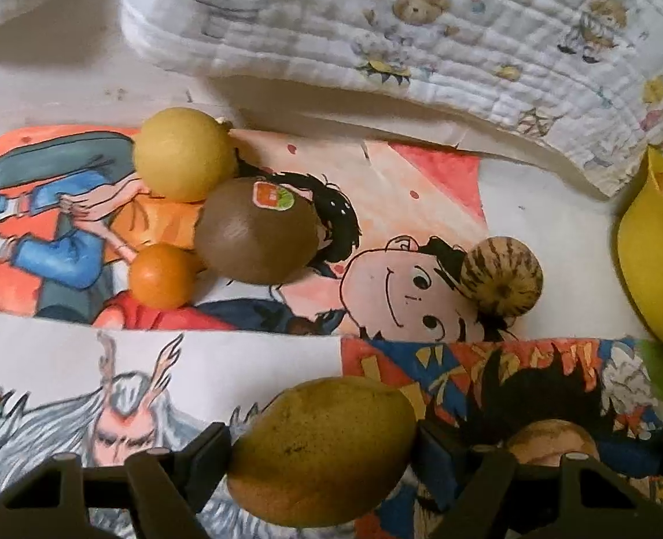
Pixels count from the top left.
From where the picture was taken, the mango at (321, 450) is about 11.8 cm away.
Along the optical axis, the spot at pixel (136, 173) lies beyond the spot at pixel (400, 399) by 11.8 cm.
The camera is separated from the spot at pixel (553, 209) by 36.0 cm.
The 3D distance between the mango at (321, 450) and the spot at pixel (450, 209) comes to 24.1 cm.
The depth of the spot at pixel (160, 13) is 14.9 cm.
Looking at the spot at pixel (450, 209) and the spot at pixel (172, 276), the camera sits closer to the spot at pixel (172, 276).
